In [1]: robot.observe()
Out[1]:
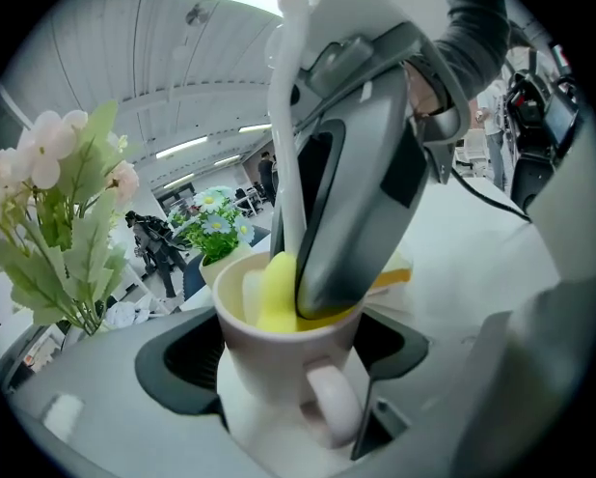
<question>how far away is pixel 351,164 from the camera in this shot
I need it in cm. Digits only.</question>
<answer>5.3</answer>
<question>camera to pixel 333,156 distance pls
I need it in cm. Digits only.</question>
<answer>6.0</answer>
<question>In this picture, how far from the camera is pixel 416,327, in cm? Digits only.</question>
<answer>9.9</answer>
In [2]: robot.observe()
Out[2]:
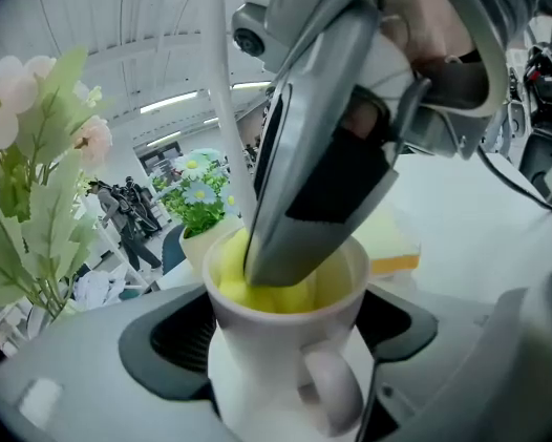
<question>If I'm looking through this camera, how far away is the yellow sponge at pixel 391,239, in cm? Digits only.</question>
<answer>12.9</answer>
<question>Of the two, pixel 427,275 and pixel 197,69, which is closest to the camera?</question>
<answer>pixel 427,275</answer>
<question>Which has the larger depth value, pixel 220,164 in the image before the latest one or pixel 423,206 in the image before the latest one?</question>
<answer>pixel 220,164 in the image before the latest one</answer>
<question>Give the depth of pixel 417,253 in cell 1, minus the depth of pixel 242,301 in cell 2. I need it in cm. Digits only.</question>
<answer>9.9</answer>
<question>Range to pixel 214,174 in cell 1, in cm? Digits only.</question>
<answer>416.9</answer>
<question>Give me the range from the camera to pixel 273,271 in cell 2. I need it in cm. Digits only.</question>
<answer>7.6</answer>
